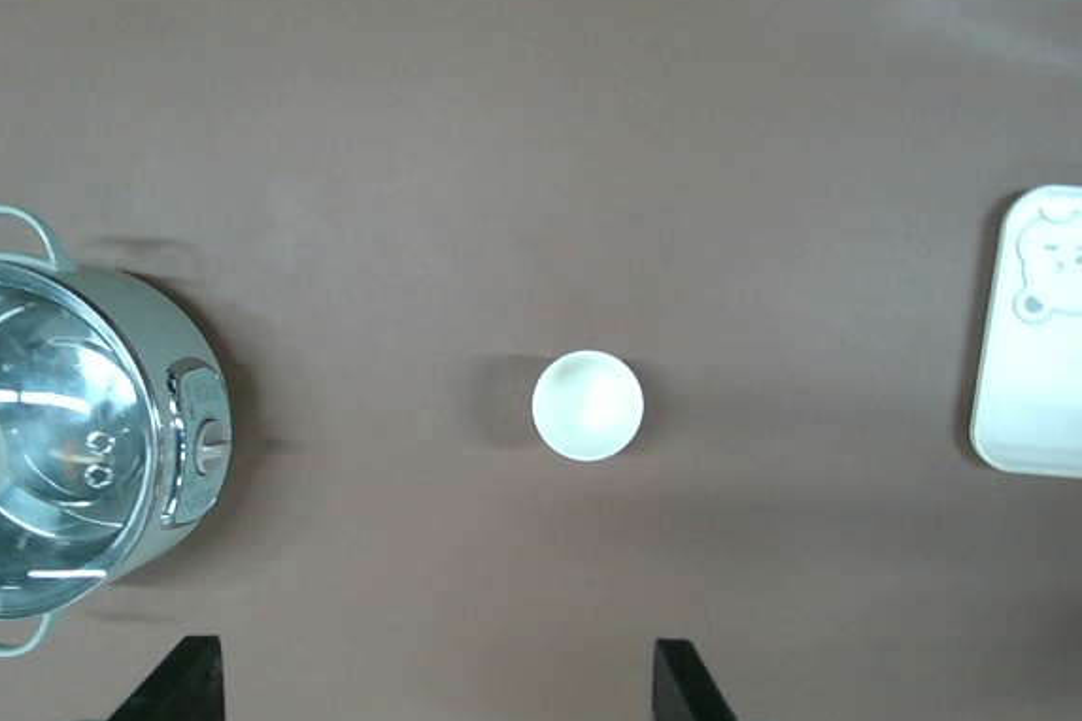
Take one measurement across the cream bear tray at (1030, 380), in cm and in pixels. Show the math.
Actual size ~ 21.6 cm
Edges: (1026, 195), (1026, 472)
Apparent size = 472 - 195 = 277 px
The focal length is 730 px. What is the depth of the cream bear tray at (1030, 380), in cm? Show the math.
Distance from the camera = focal length * actual size / apparent size = 730 * 21.6 / 277 = 56.9 cm
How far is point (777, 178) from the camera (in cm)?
57.0
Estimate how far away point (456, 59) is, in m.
0.570
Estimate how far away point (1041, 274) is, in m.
0.565
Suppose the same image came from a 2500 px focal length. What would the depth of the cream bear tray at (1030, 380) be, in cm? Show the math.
Distance from the camera = focal length * actual size / apparent size = 2500 * 21.6 / 277 = 194.9 cm
